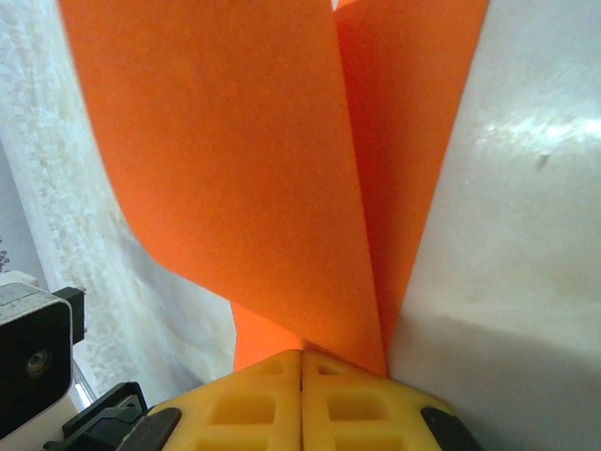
> Need depth of the surface at [181, 295] from the camera. Measure in centimeters. Format: JSON
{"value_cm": 14.8}
> Which is further off, the surface at [86, 338] or the surface at [50, 173]? Format: JSON
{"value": "surface at [86, 338]"}
> Given the surface at [288, 348] and the surface at [232, 173], return the one closer to the camera. Format: JSON
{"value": "surface at [232, 173]"}
> Estimate the camera's range to the surface at [222, 136]. Measure in centimeters. Format: JSON
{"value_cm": 6.7}
